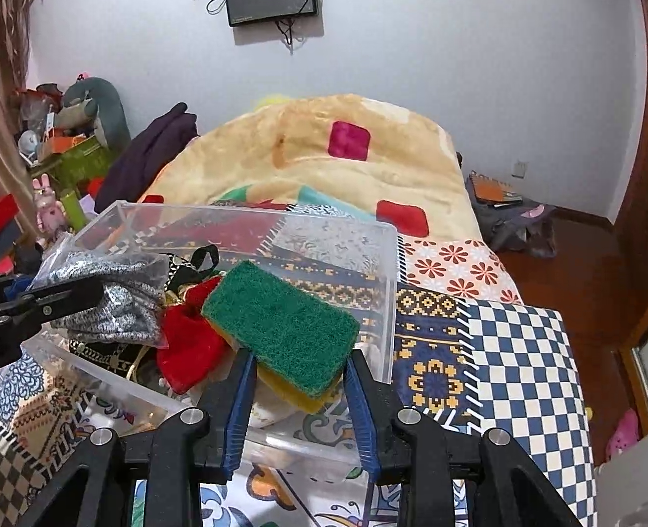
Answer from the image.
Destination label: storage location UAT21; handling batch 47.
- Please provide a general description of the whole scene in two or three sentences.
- The photograph shows a bedroom in which a bed is covered with a patchwork spread and a yellowish blanket. A clear plastic container holding a shiny silver packet, a red item and other small articles rests in front, with a green and yellow sponge near the black gripper. Assorted belongings are piled at the left, and a plain pale wall stands behind the bed.
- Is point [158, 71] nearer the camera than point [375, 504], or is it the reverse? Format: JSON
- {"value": "point [375, 504]"}
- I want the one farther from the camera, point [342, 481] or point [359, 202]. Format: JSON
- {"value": "point [359, 202]"}
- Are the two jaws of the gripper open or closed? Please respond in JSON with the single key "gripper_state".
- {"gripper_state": "open"}
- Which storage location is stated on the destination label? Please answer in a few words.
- Storage location UAT21
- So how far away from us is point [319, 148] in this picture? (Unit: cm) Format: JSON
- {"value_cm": 62.1}
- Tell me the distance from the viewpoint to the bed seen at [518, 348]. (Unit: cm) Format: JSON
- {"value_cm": 21.6}
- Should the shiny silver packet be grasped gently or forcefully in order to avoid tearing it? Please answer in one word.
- Gently
